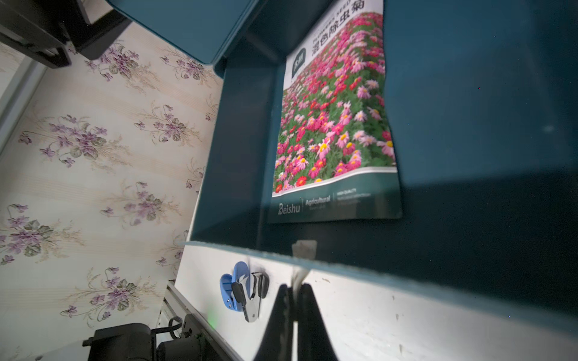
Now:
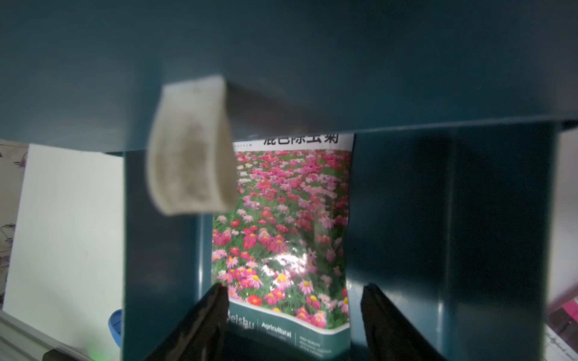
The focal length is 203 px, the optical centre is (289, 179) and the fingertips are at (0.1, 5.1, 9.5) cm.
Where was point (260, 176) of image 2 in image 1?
[309, 80]
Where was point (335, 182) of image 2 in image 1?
[363, 34]
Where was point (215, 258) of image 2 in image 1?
[277, 165]
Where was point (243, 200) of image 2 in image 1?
[298, 106]
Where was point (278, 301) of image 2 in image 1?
[320, 170]
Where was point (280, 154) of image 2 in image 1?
[322, 52]
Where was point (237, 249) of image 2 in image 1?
[292, 147]
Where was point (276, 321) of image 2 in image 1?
[318, 192]
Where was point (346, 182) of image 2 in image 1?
[379, 37]
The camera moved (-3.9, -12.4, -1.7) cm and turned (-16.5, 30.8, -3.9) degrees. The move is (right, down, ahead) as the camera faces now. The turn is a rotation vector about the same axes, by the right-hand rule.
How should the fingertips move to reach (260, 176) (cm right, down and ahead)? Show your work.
Same point in image 1: (309, 80)
Lens distortion: small
With the camera's turn undone = (309, 80) rotated by (16.5, -30.8, 3.9) degrees = (196, -26)
Disparity in y = -26 - 176 = -202 px
Pixels from centre = -26 - 179 = -205 px
Depth = (focal length * move down - pixels from centre * move ahead) / disparity = (203 * (-12.4) - (-205) * (-1.7)) / (-202) = (-2517.2 - 348.5) / (-202) = -2865.7 / (-202) = 14.2 cm
Right of the camera = (x - centre x) * depth / focal length = (260 - 289) * 14.2 / 203 = -2.0 cm
Down from the camera = (y - centre y) * depth / focal length = (176 - 179) * 14.2 / 203 = -0.2 cm
From the fingertips = (right, down, depth) - fingertips = (-2.0, -0.2, 14.2) - (0.1, 5.1, 9.5) = (-2.1, -5.3, 4.7) cm
Between the fingers? no
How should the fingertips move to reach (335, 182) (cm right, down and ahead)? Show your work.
Same point in image 1: (363, 34)
Lens distortion: small
With the camera's turn undone = (363, 34) rotated by (16.5, -30.8, 3.9) degrees = (269, -61)
Disparity in y = -61 - 182 = -243 px
Pixels from centre = -61 - 179 = -240 px
Depth = (focal length * move down - pixels from centre * move ahead) / disparity = (203 * (-12.4) - (-240) * (-1.7)) / (-243) = (-2517.2 - 408) / (-243) = -2925.2 / (-243) = 12.0 cm
Right of the camera = (x - centre x) * depth / focal length = (335 - 289) * 12.0 / 203 = 2.7 cm
Down from the camera = (y - centre y) * depth / focal length = (182 - 179) * 12.0 / 203 = 0.2 cm
From the fingertips = (right, down, depth) - fingertips = (2.7, 0.2, 12.0) - (0.1, 5.1, 9.5) = (2.6, -4.9, 2.5) cm
Between the fingers? no
